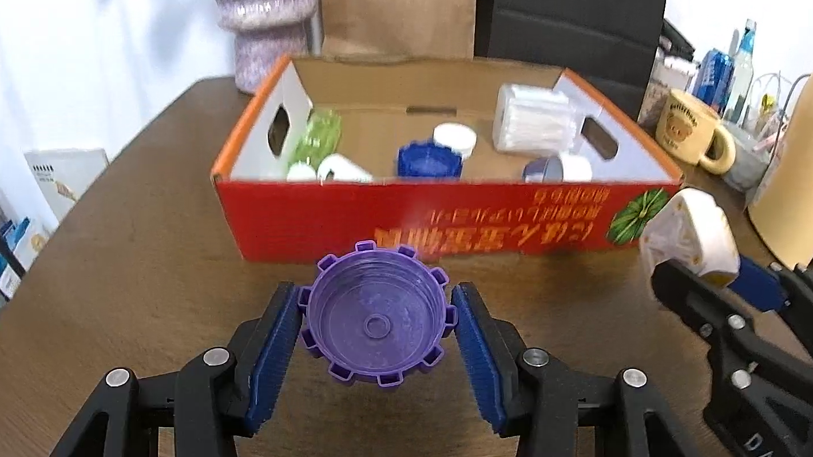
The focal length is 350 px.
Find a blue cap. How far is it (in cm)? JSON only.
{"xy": [428, 161], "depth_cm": 28.6}
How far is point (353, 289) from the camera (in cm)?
12.1
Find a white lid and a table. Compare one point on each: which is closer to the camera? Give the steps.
White lid: pixel (455, 138), depth: about 31.9 cm
Table: pixel (149, 190), depth: about 28.0 cm
Comparison: 28.0 < 31.9
Closer: table
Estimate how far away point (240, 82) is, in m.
0.436
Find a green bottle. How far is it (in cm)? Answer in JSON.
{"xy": [321, 135], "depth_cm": 29.5}
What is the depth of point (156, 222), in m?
0.248
